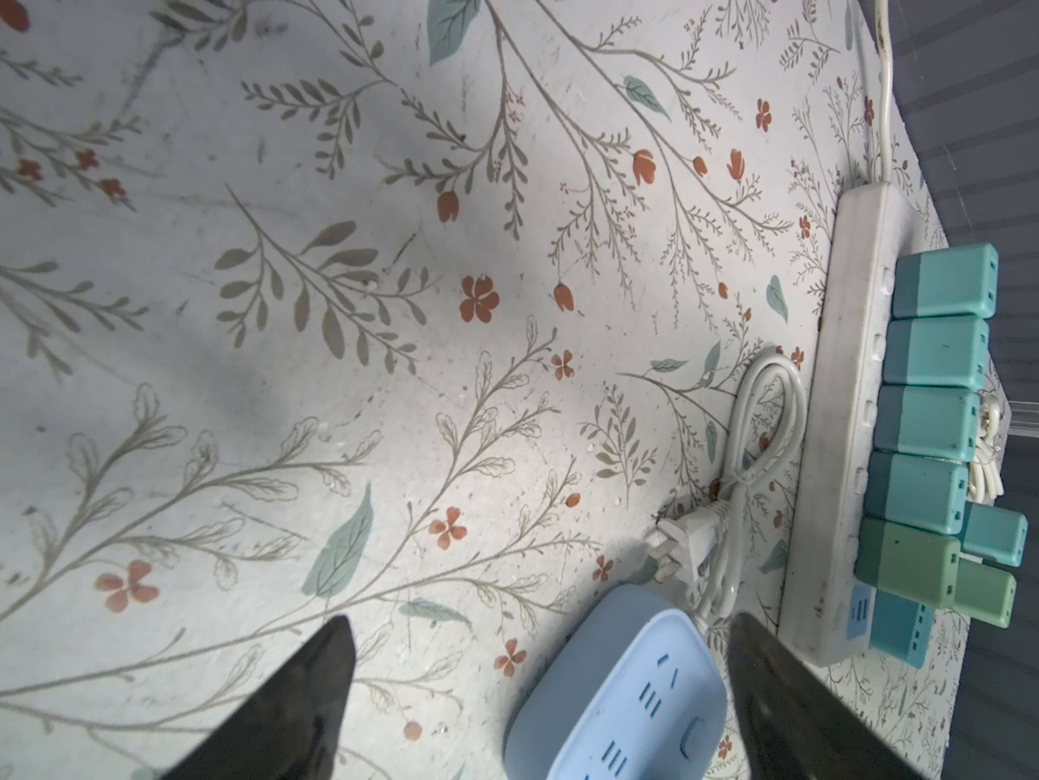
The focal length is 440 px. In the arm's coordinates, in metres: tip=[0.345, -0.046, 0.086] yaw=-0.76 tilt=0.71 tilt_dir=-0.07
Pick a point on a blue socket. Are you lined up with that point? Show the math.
Blue socket: pixel (624, 689)
Where the gripper would land if it went straight down: (419, 537)
Error right in the picture ≈ 0.074 m
Error up in the picture ≈ -0.065 m
Picture right, in the arm's axes = (cos(yaw), sin(yaw)) = (cos(-0.76), sin(-0.76)) = (0.725, -0.689)
Picture up, in the arm's axes = (-sin(yaw), cos(yaw)) = (0.689, 0.725)
Move = error right × picture right + error up × picture up = 0.074 × (0.725, -0.689) + (-0.065) × (0.689, 0.725) = (0.009, -0.098) m
New position = tip + move = (0.345, -0.046) + (0.009, -0.098) = (0.354, -0.144) m
Length of the move = √(0.009² + (-0.098)²) = 0.098 m
Lined up (within 0.02 m)? 0.098 ≥ 0.02, so no
